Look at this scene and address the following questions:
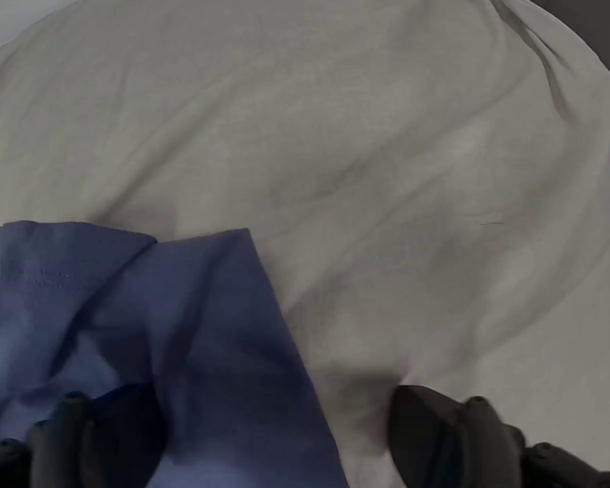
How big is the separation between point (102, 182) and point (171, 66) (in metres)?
0.101

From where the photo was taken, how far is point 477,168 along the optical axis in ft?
0.395

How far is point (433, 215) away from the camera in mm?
111

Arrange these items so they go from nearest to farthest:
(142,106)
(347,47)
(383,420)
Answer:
(383,420) → (142,106) → (347,47)

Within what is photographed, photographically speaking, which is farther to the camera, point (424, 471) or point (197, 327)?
point (197, 327)

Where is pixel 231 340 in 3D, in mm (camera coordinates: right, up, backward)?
(-27, -36, -99)

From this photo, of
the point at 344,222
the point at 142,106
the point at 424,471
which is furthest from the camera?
the point at 142,106

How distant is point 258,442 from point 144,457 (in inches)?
1.61

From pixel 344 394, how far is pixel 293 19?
25.2 cm

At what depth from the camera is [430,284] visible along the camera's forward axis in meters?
0.101

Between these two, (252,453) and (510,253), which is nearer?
(252,453)

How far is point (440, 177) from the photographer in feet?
0.386

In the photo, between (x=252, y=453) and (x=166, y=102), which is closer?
(x=252, y=453)

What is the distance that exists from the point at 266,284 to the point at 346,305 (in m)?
0.030

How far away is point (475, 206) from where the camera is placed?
0.113m

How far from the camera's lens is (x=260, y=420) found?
0.085 m

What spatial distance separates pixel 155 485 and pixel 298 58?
0.774 feet

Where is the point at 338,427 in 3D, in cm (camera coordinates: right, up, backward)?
(1.3, -6.3, -8.4)

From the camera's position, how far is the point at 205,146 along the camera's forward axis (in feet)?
0.415

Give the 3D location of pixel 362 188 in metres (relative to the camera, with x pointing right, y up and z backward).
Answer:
(0.024, 0.023, -0.116)

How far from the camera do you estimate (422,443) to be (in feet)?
0.233

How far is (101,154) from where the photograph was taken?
0.126 m
